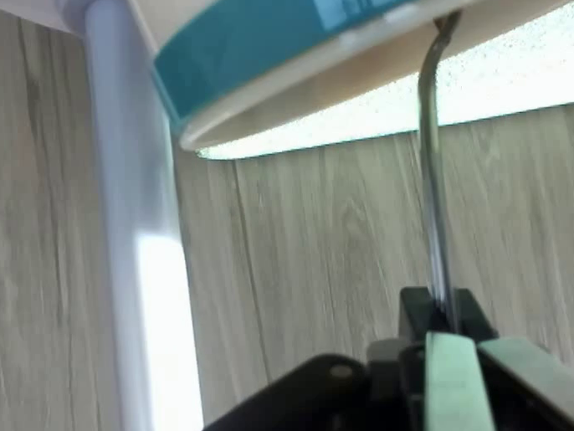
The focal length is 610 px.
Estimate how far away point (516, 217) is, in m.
0.662
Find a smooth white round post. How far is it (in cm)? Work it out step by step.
Position in the image: (148, 274)
Edge pixels: (105, 219), (177, 208)
Span in the image = sqrt((177 - 105)^2 + (219 - 208)^2) = 73 px
Actual span: about 2.2 cm
Distance = focal length * actual span / span in the image = 610 * 2.2 / 73 = 18.4 cm
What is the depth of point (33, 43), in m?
0.654
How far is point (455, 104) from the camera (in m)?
0.627
